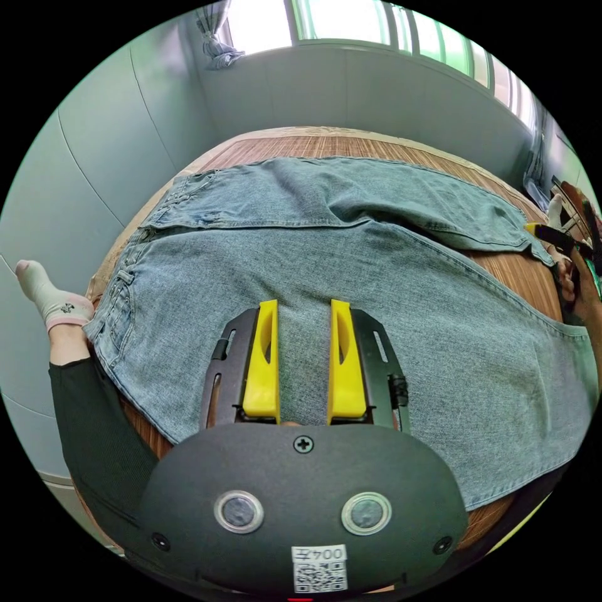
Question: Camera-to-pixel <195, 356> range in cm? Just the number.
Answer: 16

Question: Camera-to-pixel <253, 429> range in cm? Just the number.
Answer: 5

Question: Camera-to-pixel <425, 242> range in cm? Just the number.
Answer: 18

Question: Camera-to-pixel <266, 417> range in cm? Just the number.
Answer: 6

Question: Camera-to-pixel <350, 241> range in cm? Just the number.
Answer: 20

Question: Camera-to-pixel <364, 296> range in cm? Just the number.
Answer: 17

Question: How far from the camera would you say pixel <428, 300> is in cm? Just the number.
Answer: 16

